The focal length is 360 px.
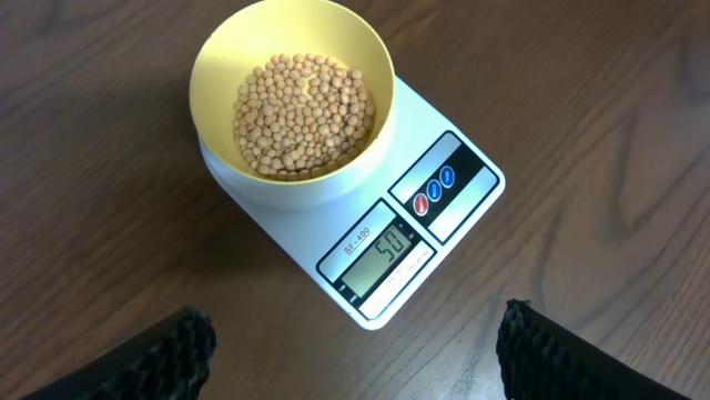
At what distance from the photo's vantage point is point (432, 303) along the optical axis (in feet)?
0.859

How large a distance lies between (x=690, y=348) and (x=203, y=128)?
0.363 m

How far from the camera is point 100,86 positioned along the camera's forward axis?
0.300 metres

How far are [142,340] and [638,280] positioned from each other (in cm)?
32.2

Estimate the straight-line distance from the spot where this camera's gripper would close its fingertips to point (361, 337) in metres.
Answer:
0.172

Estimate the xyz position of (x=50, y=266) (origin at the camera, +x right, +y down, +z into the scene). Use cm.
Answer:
(-22.8, 4.8, 26.4)

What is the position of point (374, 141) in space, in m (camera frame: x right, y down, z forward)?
(0.009, -0.034, 0.207)

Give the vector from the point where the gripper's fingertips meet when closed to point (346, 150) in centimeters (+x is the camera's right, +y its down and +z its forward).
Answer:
(-0.7, -6.7, 14.1)

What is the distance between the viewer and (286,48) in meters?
0.253

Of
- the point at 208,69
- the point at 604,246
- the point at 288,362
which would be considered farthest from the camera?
the point at 604,246

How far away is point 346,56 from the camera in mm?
249

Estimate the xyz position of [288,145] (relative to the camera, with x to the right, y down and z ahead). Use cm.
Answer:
(-4.6, -3.7, 23.7)

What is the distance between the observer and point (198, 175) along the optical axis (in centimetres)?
28.3

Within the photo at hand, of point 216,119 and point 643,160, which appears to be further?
point 643,160

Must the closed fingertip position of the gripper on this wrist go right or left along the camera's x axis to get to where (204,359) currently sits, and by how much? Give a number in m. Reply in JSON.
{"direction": "left", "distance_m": 0.040}

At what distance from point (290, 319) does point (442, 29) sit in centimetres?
27.3

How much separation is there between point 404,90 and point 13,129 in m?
0.317

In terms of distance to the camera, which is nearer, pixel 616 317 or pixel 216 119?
pixel 216 119

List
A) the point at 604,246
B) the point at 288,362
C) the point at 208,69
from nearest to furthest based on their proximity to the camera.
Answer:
the point at 208,69
the point at 288,362
the point at 604,246

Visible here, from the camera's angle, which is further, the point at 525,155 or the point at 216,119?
the point at 525,155

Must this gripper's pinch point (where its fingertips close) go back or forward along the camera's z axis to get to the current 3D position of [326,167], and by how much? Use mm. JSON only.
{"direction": "forward", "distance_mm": 138}

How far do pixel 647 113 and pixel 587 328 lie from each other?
187 mm

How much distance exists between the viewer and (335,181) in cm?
23.5

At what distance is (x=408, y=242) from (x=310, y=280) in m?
0.077

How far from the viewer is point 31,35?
0.310 m

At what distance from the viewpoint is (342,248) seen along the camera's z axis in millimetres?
249

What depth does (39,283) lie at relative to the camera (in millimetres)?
261
